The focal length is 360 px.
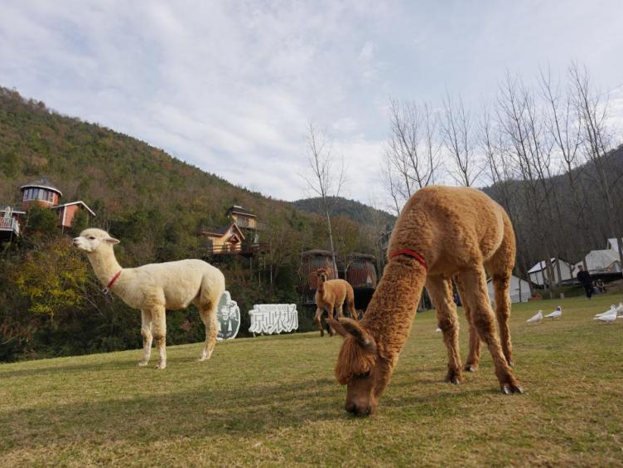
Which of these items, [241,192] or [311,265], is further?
[241,192]

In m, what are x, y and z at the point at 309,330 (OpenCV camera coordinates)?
(-0.26, 6.85, 25.37)

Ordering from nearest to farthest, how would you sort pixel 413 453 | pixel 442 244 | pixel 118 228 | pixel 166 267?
pixel 413 453
pixel 442 244
pixel 166 267
pixel 118 228

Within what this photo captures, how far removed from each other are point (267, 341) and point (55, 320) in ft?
54.2

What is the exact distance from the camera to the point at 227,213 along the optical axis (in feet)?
165

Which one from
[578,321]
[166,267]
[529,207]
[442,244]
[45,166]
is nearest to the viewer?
[442,244]

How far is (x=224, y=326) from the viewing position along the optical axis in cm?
1615

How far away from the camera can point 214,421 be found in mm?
2726

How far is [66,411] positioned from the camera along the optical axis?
120 inches

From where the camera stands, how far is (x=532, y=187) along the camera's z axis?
3412 centimetres

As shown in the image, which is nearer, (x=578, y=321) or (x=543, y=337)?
(x=543, y=337)

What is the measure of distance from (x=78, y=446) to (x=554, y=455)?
2832 millimetres

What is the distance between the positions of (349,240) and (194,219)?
1831 centimetres

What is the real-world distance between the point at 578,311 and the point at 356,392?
50.5 ft

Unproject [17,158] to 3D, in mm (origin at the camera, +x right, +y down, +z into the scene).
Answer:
(-37899, -9755, 42335)

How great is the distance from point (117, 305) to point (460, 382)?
21486mm

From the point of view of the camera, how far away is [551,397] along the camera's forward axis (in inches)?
121

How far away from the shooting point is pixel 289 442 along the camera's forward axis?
7.45 ft

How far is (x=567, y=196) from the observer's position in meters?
42.0

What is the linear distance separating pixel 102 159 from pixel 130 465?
229 ft

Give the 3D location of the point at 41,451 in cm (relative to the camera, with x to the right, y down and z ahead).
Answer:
(-174, 141, 213)

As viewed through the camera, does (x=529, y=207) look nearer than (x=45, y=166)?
Yes

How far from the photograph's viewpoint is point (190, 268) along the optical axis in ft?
21.3
